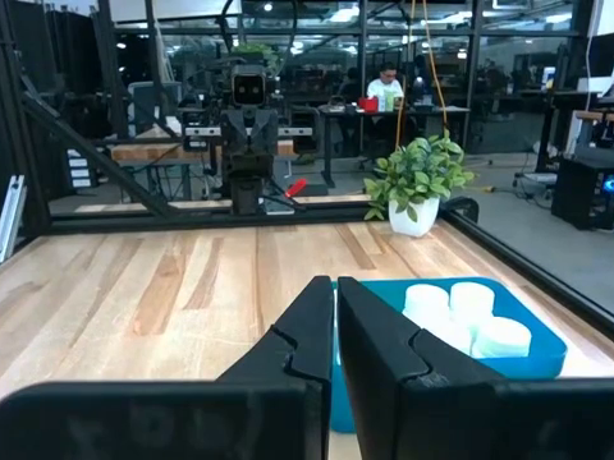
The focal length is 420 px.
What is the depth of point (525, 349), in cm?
30.1
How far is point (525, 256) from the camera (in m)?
0.581
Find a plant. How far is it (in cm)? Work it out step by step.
Location: (421, 171)
Edge pixels: (370, 209), (458, 145)
Span in the image = √((458 - 370)² + (209 - 145)²) = 109 px
Real span ≈ 17.7 cm
Depth = focal length × real span / span in the image = 420 × 17.7 / 109 = 68.2 cm
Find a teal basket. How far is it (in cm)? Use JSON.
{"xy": [540, 364], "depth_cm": 29.7}
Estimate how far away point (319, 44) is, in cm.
420.2
